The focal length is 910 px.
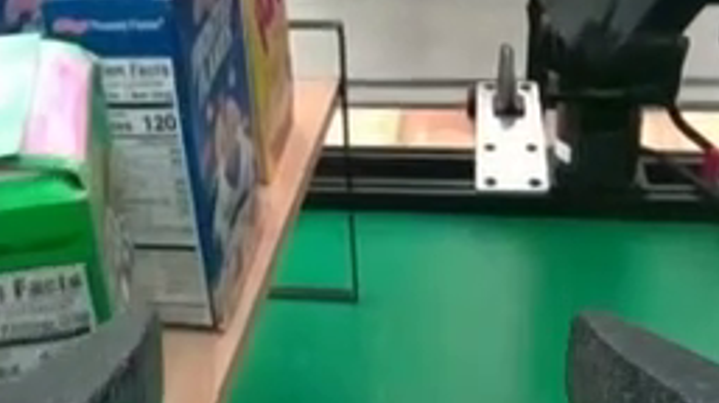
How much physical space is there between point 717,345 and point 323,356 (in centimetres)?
22.1

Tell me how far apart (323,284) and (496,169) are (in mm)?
165

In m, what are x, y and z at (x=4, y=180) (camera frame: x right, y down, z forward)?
(-0.063, -0.004, 0.156)

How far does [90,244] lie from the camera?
15.8 cm

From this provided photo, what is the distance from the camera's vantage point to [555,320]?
548 mm

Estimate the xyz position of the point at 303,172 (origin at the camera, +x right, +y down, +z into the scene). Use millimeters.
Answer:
(-27, -13, 411)

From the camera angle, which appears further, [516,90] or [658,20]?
[516,90]

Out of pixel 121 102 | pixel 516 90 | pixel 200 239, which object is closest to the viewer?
pixel 121 102

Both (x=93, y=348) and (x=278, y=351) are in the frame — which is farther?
(x=278, y=351)

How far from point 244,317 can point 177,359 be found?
31 millimetres

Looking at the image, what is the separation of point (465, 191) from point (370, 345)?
163mm

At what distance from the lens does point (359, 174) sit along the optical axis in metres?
0.68

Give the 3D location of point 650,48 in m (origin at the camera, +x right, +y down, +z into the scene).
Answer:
(0.177, -0.094, 0.571)

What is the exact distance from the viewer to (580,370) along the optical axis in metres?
0.10

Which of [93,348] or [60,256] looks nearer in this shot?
[93,348]

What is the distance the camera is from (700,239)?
2.016 feet

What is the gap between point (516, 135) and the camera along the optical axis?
0.71 metres

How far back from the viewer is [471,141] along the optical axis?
0.73m

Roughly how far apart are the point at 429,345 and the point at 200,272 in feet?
0.84

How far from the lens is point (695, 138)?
24.75 inches

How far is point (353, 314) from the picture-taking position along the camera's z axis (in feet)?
1.82

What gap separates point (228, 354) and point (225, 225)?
43mm

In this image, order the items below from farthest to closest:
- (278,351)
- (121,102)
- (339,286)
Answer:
(339,286)
(278,351)
(121,102)
